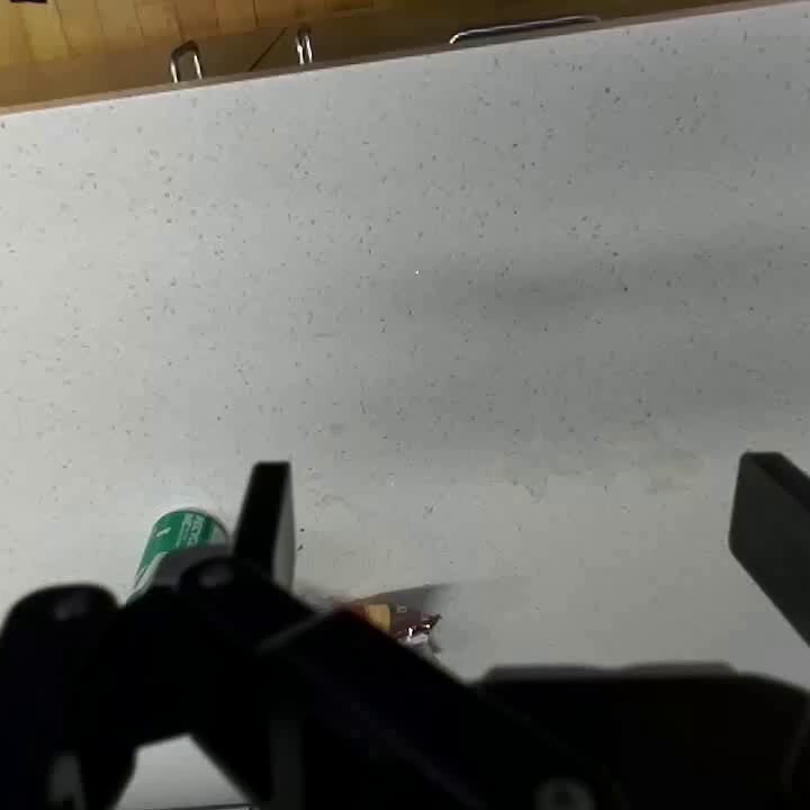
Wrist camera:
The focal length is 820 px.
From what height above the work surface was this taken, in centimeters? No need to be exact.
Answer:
49
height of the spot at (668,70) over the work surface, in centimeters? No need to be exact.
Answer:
0
